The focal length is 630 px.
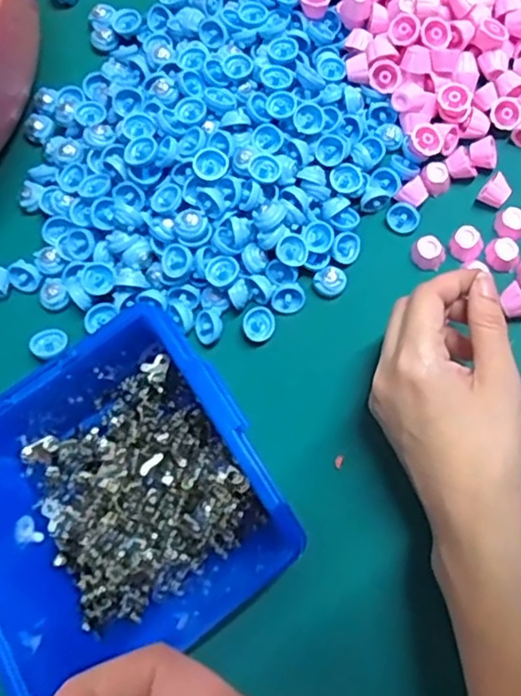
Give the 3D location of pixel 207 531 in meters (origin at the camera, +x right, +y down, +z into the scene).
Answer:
(-0.022, 0.084, 0.342)

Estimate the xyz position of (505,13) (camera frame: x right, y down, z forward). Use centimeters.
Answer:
(15.7, -21.4, 35.7)

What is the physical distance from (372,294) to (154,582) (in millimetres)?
182

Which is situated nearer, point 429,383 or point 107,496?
point 429,383

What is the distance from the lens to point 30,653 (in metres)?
0.317

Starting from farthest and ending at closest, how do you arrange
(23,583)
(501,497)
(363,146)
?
(363,146) > (23,583) > (501,497)

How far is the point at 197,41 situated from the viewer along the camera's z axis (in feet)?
1.282

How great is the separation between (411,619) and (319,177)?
243 mm

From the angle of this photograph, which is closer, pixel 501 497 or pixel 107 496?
pixel 501 497

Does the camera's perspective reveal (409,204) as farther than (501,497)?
Yes

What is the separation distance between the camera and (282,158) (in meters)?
0.368

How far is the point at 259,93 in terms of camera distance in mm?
370

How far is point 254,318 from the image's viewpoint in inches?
15.09

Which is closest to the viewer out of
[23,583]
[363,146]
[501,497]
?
[501,497]

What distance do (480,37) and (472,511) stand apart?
279 mm

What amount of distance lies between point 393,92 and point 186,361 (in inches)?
8.28

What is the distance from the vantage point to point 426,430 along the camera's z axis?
29.3cm

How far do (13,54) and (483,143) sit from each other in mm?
309

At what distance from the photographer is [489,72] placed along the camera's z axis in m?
0.366

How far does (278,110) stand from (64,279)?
163mm

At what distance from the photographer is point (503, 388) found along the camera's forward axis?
288 millimetres

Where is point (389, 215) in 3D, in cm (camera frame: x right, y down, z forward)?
(7.9, -8.1, 37.6)

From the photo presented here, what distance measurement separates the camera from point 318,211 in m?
0.375
